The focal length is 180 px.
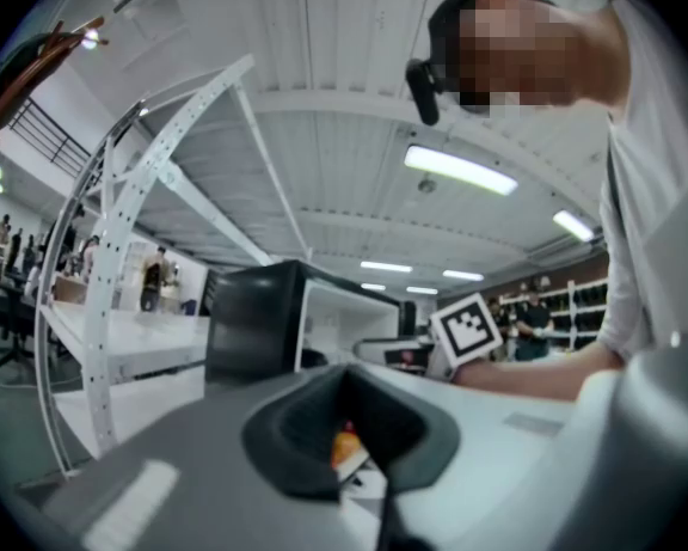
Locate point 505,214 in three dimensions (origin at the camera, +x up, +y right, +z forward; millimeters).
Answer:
(963, 2546, 2188)

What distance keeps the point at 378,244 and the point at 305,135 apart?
2.72 metres

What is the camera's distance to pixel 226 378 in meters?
0.28

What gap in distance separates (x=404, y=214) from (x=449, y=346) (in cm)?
292.4

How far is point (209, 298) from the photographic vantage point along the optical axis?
11.703 ft

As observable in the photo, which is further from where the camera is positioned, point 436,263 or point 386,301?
point 436,263

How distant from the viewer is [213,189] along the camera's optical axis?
945mm

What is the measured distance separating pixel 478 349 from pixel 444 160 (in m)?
1.69

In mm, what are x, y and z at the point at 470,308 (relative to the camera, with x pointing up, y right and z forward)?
(-39, 147, 184)

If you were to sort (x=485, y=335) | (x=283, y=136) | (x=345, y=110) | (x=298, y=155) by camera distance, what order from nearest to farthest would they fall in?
1. (x=485, y=335)
2. (x=345, y=110)
3. (x=283, y=136)
4. (x=298, y=155)

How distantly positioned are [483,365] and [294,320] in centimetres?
24.7

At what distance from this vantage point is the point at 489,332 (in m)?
0.17

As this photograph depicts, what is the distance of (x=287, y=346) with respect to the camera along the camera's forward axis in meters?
0.21

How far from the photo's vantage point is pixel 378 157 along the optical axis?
1764 mm

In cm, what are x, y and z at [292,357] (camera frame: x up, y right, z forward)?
(-10.4, -6.5, 21.0)

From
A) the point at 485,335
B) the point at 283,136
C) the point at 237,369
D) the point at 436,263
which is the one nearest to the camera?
the point at 485,335

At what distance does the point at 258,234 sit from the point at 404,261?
3829mm

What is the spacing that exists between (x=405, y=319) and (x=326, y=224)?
111.97 inches

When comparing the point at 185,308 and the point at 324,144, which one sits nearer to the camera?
the point at 324,144

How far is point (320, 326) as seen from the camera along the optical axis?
54.9cm

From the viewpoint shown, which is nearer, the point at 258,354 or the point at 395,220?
the point at 258,354

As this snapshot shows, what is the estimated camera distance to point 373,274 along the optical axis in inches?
214.86

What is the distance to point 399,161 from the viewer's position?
1.78 meters
